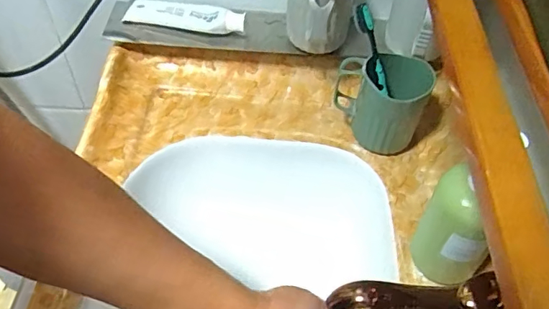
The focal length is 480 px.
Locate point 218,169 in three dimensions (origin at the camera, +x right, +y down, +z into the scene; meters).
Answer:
(-0.088, 0.024, 0.756)

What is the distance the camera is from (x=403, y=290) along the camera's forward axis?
0.329 meters

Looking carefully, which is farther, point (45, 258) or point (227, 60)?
point (227, 60)

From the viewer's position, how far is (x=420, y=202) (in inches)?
22.59

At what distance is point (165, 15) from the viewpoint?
2.257ft

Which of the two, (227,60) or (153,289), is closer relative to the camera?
(153,289)

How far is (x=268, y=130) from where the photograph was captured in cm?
64.6

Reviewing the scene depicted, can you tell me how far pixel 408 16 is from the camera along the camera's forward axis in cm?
68.2

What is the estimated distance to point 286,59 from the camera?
692mm

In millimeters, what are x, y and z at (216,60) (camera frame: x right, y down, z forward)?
(-83, -134, 692)

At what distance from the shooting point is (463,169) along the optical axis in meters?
0.437

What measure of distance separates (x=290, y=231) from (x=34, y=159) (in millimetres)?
523

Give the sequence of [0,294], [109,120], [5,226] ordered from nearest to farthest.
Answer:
[5,226], [109,120], [0,294]

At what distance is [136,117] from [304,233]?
32.0 cm

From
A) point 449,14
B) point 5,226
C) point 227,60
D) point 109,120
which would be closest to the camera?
point 5,226

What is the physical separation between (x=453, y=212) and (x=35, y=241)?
337 mm

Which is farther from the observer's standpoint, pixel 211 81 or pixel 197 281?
pixel 211 81

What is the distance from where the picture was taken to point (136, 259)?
0.332 metres

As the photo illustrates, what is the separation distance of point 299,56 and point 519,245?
20.04 inches

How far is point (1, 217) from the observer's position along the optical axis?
0.308 meters

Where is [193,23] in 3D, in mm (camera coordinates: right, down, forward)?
(-113, -182, 677)

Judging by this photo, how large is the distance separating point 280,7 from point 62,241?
0.481 metres

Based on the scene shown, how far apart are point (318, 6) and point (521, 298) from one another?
0.422m
